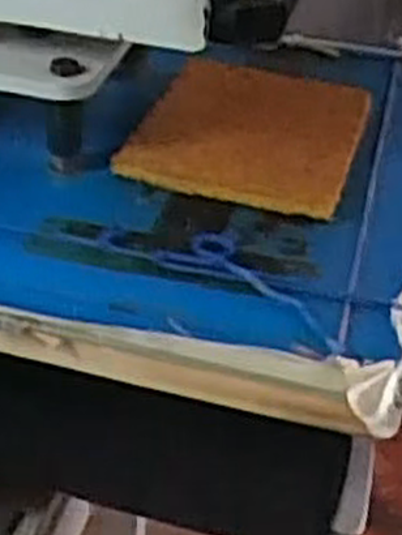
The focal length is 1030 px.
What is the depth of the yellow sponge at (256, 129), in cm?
70.2
